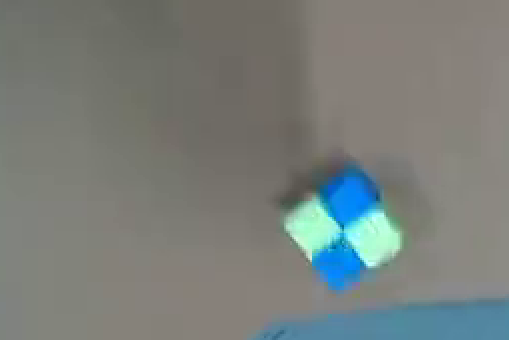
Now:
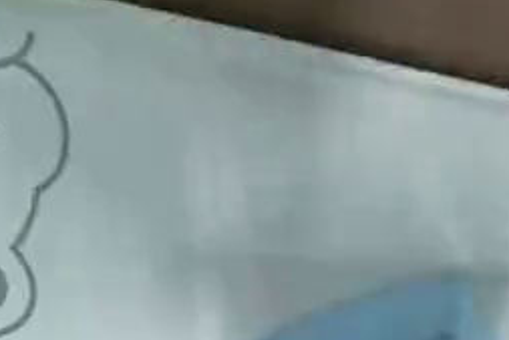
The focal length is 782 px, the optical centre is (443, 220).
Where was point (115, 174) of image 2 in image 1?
out of view
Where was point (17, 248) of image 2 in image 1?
out of view
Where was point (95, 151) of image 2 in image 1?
out of view
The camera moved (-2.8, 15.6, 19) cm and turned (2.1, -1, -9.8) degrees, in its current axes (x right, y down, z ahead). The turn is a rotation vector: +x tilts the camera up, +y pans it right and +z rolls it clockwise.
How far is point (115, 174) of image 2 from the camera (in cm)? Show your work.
Same point in image 1: out of view, so can't triangulate
Depth by eye: about 20.6 cm
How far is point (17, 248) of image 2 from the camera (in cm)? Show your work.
Same point in image 1: out of view, so can't triangulate
Depth by eye: about 21.3 cm
